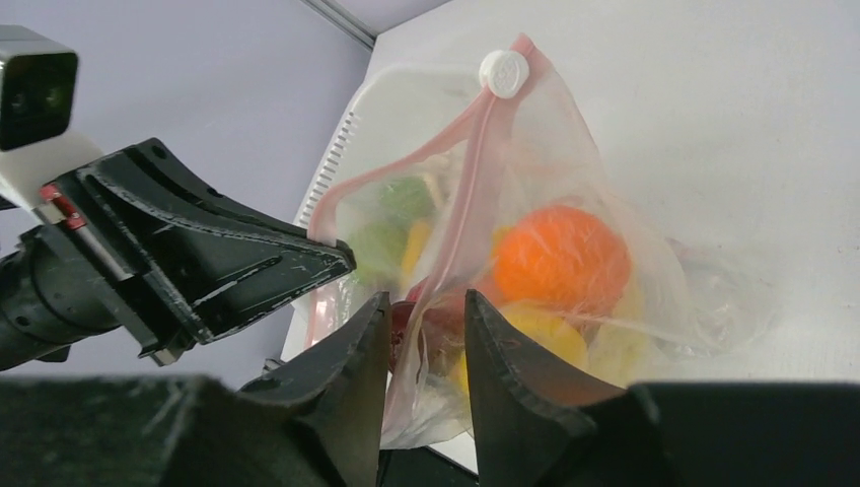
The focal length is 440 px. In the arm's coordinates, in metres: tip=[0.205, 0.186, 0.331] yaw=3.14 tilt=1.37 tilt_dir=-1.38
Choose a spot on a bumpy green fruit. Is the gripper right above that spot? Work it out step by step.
Bumpy green fruit: pixel (377, 240)
Spot straight below the gripper: (700, 382)
Offset right in the picture ≈ -0.074 m
Offset up in the picture ≈ 0.058 m
Picture right, in the arm's axes = (cos(yaw), sin(yaw)) = (cos(3.14), sin(3.14)) = (-1.000, 0.002)
Picture up, in the arm's axes = (-sin(yaw), cos(yaw)) = (-0.002, -1.000)
Move = offset right · picture right + offset up · picture up = -0.074 · (-1.000, 0.002) + 0.058 · (-0.002, -1.000) = (0.074, -0.058) m
Goal = tip + move = (0.205, 0.186) + (0.074, -0.058) = (0.279, 0.128) m
Length of the move = √(0.074² + (-0.058)²) = 0.094 m
Lined up (within 0.02 m)? 0.094 ≥ 0.02, so no
